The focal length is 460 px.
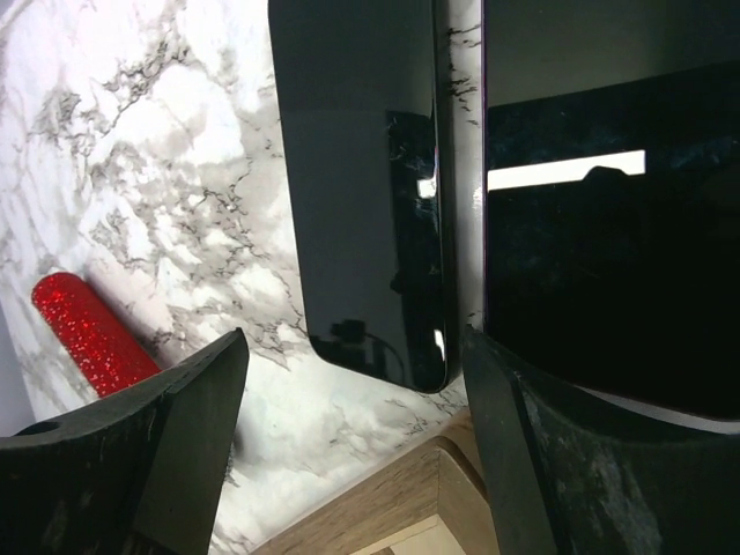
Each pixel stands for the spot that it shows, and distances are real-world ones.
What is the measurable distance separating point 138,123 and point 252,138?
107 millimetres

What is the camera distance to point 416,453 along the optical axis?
0.148 m

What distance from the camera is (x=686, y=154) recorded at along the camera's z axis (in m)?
0.097

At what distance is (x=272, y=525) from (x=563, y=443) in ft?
0.848

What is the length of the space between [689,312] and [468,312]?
0.206 feet

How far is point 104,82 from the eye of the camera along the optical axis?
10.84 inches

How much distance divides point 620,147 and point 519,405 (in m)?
0.065

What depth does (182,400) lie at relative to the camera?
0.101 meters

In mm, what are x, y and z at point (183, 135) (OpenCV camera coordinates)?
(-98, -75, 234)

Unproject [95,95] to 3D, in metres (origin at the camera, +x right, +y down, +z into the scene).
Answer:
(-0.178, -0.118, 0.288)

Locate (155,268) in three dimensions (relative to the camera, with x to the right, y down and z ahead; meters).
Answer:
(-0.140, -0.007, 0.291)

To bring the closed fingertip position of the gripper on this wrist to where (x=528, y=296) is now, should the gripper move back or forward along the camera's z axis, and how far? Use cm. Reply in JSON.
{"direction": "back", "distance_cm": 2.1}

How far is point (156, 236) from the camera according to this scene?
279mm

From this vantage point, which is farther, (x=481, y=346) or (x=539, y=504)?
(x=481, y=346)

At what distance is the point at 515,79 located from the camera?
4.56 inches

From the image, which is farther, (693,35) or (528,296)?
(528,296)

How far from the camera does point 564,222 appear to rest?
0.117 m

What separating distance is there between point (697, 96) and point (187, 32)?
209mm

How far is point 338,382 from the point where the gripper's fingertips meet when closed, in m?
0.059

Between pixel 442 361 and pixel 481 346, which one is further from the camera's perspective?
pixel 442 361

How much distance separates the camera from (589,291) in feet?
0.384

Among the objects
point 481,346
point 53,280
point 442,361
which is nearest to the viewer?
point 481,346

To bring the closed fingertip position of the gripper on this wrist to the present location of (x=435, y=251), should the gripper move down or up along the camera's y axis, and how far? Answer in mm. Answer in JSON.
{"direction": "up", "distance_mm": 29}

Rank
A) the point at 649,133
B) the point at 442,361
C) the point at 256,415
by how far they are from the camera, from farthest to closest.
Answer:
the point at 256,415
the point at 442,361
the point at 649,133

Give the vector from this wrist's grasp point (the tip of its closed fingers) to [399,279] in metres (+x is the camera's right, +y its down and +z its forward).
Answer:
(0.015, -0.020, 0.009)

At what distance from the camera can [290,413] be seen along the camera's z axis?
232mm

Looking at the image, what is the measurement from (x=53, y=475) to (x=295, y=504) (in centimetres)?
21.2
